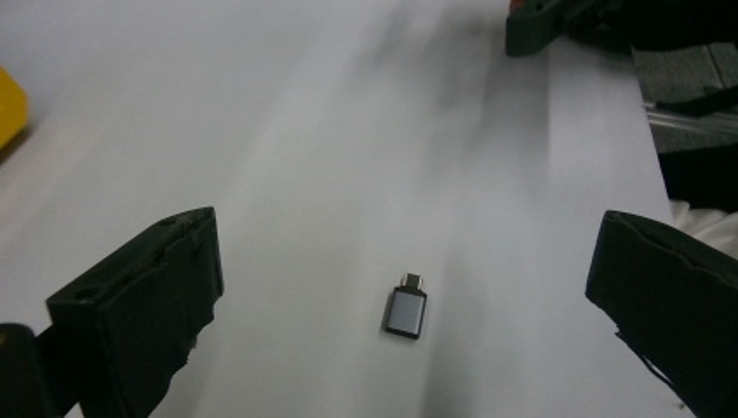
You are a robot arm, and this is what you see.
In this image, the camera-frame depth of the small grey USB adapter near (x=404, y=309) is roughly 155 millimetres.
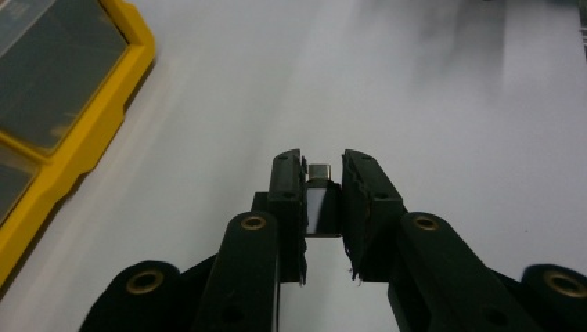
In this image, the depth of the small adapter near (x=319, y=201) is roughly 94 millimetres.
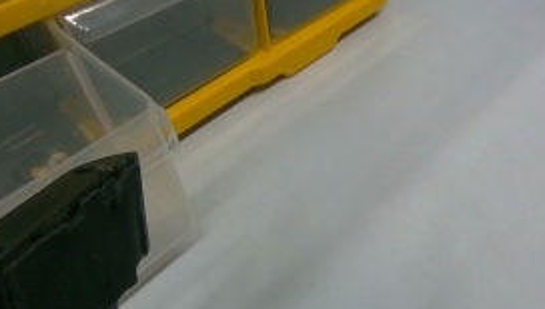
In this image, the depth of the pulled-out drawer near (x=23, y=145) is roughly 225 millimetres.
